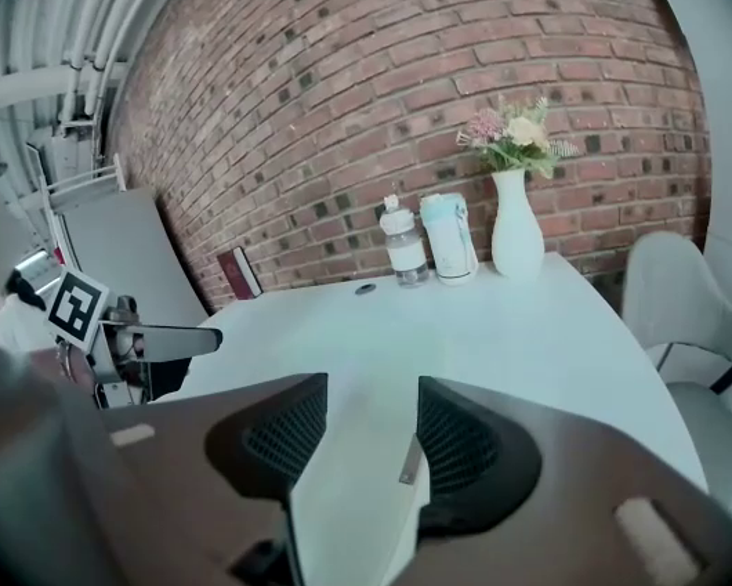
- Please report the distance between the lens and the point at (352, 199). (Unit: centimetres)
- 51.5 cm
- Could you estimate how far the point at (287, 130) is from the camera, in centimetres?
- 46.3 cm
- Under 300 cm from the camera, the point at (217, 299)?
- Yes
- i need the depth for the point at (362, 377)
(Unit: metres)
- 0.295 m
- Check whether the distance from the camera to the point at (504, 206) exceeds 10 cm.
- Yes
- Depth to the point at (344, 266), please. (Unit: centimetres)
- 63.4 cm
